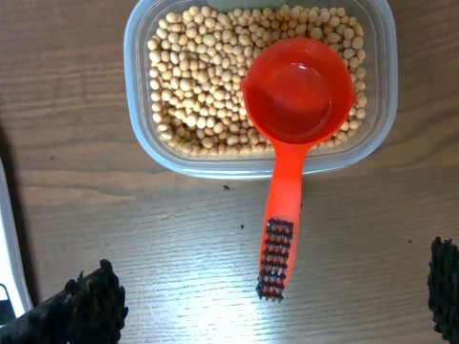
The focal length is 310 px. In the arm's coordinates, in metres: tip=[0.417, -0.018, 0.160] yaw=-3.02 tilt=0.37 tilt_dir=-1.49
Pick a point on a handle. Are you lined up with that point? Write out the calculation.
Handle: pixel (282, 210)
Going straight down, the gripper lands at: (261, 220)
Error right in the picture ≈ 0.012 m
Error up in the picture ≈ 0.007 m
Picture right, in the arm's axes = (cos(yaw), sin(yaw)) = (cos(-3.02), sin(-3.02)) = (-0.993, -0.121)
Picture up, in the arm's axes = (-sin(yaw), cos(yaw)) = (0.121, -0.993)
Move = error right × picture right + error up × picture up = 0.012 × (-0.993, -0.121) + 0.007 × (0.121, -0.993) = (-0.011, -0.008) m
Target = tip + move = (0.417, -0.018) + (-0.011, -0.008) = (0.406, -0.026) m
Distance to move = √((-0.011)² + (-0.008)²) = 0.014 m
Lined up (within 0.02 m)? 0.014 < 0.02, so yes
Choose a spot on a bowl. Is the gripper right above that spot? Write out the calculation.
Bowl: pixel (327, 159)
Going straight down, the gripper lands at: (261, 220)
Error right in the picture ≈ 0.041 m
Error up in the picture ≈ 0.037 m
Picture right, in the arm's axes = (cos(yaw), sin(yaw)) = (cos(-3.02), sin(-3.02)) = (-0.993, -0.121)
Picture up, in the arm's axes = (-sin(yaw), cos(yaw)) = (0.121, -0.993)
Move = error right × picture right + error up × picture up = 0.041 × (-0.993, -0.121) + 0.037 × (0.121, -0.993) = (-0.036, -0.042) m
Target = tip + move = (0.417, -0.018) + (-0.036, -0.042) = (0.381, -0.060) m
Distance to move = √((-0.036)² + (-0.042)²) = 0.055 m
Lined up (within 0.02 m)? 0.055 ≥ 0.02, so no
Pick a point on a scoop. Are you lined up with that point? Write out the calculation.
Scoop: pixel (299, 98)
Going straight down, the gripper lands at: (261, 220)
Error right in the picture ≈ 0.023 m
Error up in the picture ≈ 0.075 m
Picture right, in the arm's axes = (cos(yaw), sin(yaw)) = (cos(-3.02), sin(-3.02)) = (-0.993, -0.121)
Picture up, in the arm's axes = (-sin(yaw), cos(yaw)) = (0.121, -0.993)
Move = error right × picture right + error up × picture up = 0.023 × (-0.993, -0.121) + 0.075 × (0.121, -0.993) = (-0.014, -0.077) m
Target = tip + move = (0.417, -0.018) + (-0.014, -0.077) = (0.403, -0.095) m
Distance to move = √((-0.014)² + (-0.077)²) = 0.078 m
Lined up (within 0.02 m)? 0.078 ≥ 0.02, so no
